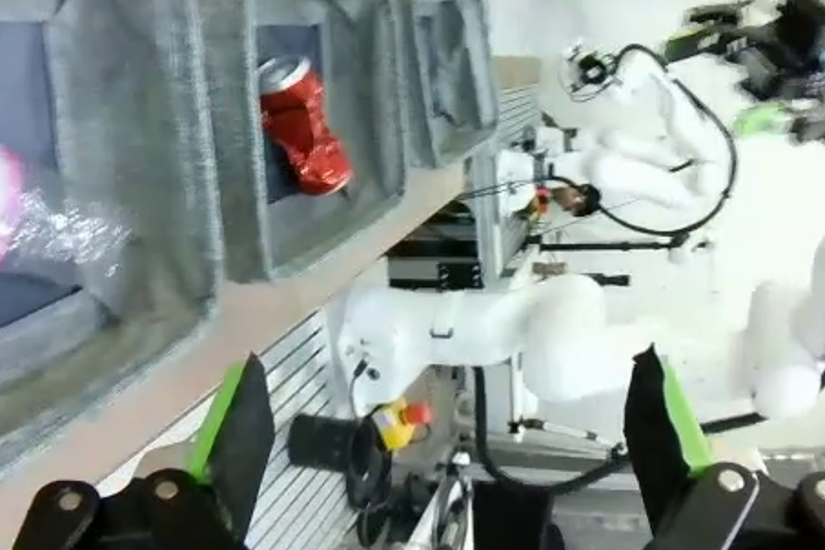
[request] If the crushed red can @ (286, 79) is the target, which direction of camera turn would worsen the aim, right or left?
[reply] Right.
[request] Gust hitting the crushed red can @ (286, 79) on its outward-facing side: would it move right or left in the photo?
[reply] Right.
